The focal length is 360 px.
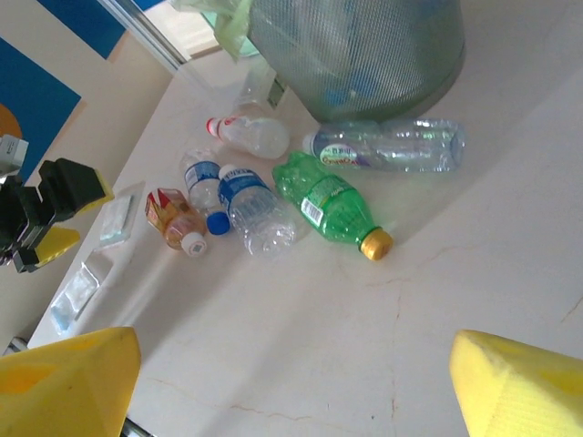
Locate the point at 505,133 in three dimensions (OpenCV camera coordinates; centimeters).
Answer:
(21.5, -8.5, 35.4)

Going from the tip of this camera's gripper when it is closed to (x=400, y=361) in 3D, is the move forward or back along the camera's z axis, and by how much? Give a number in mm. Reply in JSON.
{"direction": "forward", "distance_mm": 213}

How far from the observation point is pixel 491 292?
0.967 feet

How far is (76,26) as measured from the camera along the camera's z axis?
2.466ft

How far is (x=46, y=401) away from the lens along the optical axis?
6.1 centimetres

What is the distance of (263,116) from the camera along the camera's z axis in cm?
54.2

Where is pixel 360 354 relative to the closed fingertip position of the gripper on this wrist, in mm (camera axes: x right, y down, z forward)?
(63, 92, 234)

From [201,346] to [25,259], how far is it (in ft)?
0.73

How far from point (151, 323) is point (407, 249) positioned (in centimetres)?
36.2

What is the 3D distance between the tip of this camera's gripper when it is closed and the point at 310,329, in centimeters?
28.5

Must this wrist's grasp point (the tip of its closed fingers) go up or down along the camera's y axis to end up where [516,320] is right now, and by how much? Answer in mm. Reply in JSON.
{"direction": "down", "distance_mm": 46}

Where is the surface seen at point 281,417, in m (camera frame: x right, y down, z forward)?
(-0.007, 0.190, 0.339)

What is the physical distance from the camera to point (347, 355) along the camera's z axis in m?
0.33

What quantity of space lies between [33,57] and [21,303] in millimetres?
482

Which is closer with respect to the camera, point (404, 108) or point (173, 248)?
point (404, 108)

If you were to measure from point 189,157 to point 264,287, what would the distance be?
240mm

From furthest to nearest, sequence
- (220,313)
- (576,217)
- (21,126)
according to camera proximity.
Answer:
(21,126), (220,313), (576,217)

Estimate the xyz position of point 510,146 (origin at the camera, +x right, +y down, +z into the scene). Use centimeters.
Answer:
(21.5, -7.0, 34.5)

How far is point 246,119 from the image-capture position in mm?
512

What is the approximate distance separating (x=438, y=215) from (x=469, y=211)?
1.10 inches

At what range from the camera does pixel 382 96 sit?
387 mm

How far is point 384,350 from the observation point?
318mm

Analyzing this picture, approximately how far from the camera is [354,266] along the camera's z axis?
0.37m

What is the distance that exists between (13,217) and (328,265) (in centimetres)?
31.9

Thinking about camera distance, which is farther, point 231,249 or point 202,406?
point 231,249

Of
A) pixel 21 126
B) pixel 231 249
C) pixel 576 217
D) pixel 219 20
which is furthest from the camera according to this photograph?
pixel 21 126

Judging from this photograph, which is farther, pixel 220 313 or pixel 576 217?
pixel 220 313
